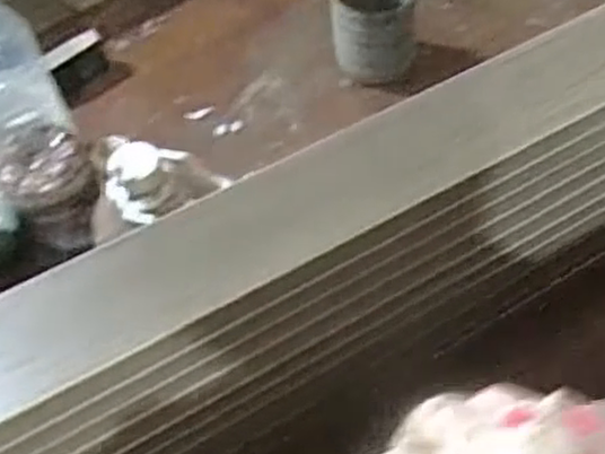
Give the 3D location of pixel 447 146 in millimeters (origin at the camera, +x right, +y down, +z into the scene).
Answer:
(75, -41, 413)

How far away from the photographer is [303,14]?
2.581 feet

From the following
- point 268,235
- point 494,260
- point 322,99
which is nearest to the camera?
point 268,235

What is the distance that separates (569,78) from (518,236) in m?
0.091

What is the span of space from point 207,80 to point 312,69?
94mm

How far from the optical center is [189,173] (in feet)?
1.837

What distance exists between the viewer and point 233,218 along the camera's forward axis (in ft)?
1.340

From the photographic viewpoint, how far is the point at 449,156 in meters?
0.411

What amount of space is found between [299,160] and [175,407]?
0.445ft

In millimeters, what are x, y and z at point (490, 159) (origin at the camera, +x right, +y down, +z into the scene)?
(96, -34, 406)

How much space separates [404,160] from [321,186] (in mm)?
44

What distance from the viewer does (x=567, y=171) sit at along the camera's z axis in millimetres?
444

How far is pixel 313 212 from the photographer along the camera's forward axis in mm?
414

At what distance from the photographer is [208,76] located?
739 mm

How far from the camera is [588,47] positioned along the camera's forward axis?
1.451 ft

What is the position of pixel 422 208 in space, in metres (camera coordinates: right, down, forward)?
(0.061, -0.009, 0.404)

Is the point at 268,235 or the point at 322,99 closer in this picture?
the point at 268,235

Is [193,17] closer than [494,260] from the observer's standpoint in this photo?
No

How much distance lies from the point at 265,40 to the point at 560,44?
37.4 cm

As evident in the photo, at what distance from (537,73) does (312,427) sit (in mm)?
245

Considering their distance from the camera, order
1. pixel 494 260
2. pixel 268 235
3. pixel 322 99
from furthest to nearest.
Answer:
pixel 322 99 > pixel 494 260 > pixel 268 235

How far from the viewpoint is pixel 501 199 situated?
0.428 meters
